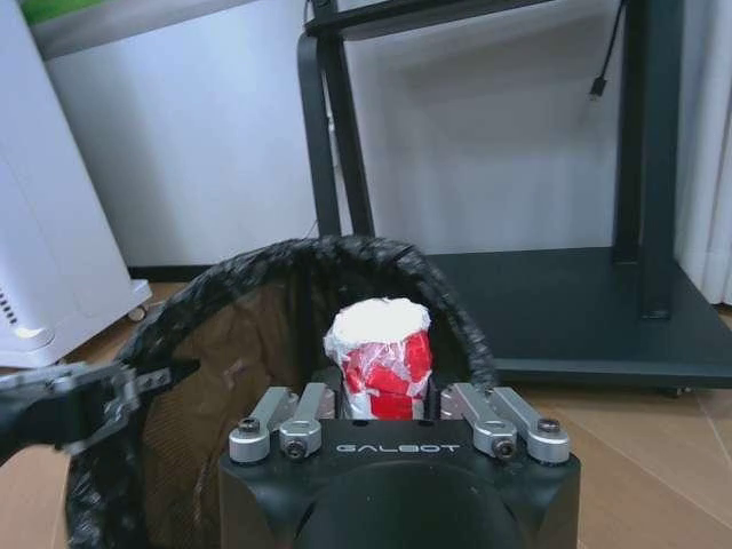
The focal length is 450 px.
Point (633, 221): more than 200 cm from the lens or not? nope
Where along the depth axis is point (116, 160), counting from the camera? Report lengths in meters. 1.333 m
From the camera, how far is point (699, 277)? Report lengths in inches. 31.4 in
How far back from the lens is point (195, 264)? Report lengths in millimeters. 1415 mm
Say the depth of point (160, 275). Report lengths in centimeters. 147.5 cm
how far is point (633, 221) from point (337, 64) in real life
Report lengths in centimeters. 63.5 cm
